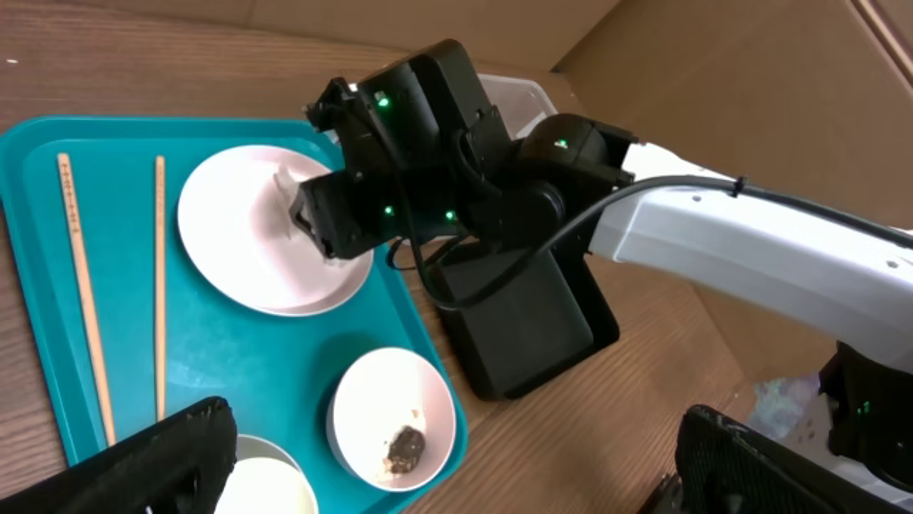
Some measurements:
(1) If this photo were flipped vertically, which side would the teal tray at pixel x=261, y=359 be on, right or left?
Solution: Left
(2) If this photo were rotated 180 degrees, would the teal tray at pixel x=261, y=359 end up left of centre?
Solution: No
